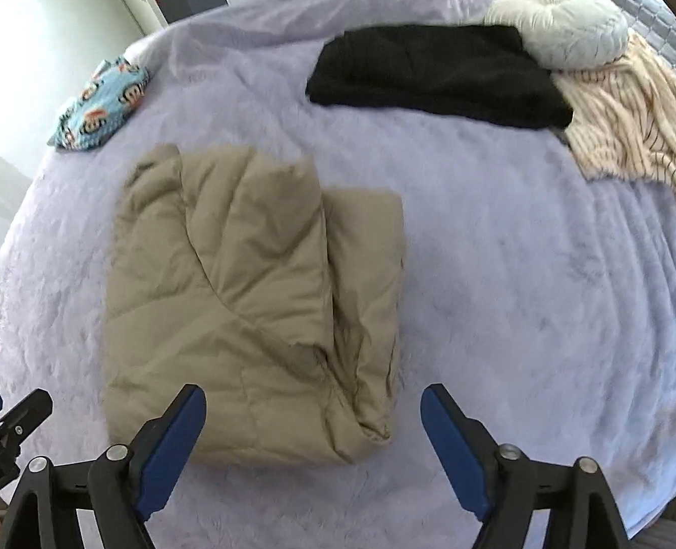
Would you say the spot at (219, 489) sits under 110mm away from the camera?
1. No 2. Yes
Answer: 1
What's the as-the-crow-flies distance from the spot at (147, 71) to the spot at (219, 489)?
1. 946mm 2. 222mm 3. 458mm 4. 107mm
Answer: 1
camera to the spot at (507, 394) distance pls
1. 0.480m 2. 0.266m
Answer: 2
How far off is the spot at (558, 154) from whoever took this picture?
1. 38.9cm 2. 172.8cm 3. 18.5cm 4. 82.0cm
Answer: 1
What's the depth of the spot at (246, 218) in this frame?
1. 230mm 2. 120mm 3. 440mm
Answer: 1
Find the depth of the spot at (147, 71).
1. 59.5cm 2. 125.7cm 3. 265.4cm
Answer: 1
